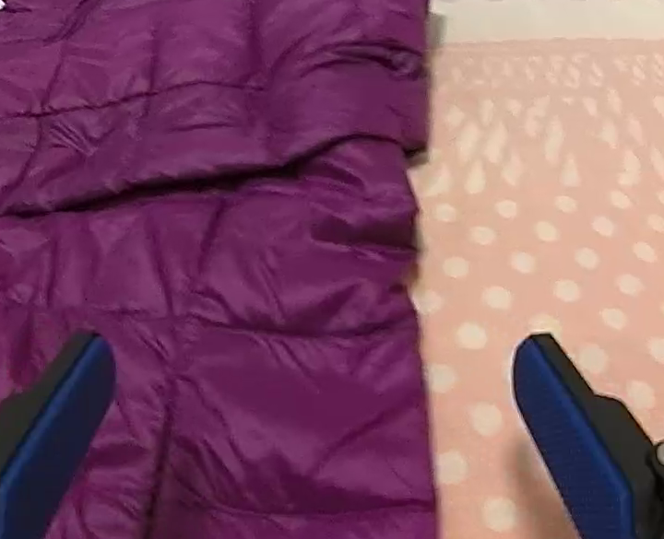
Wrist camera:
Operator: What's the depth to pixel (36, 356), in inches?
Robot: 6.5 inches
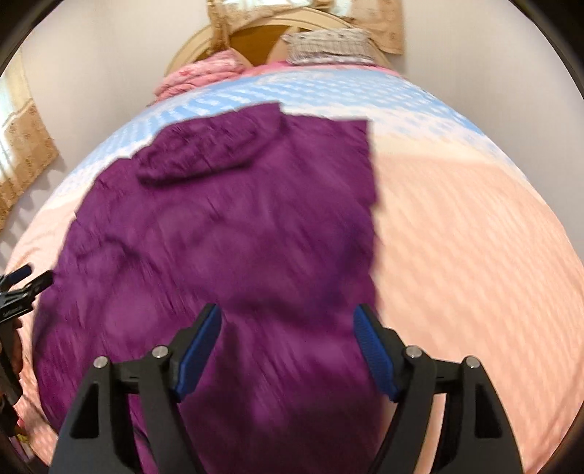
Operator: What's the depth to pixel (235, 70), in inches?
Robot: 41.4 inches
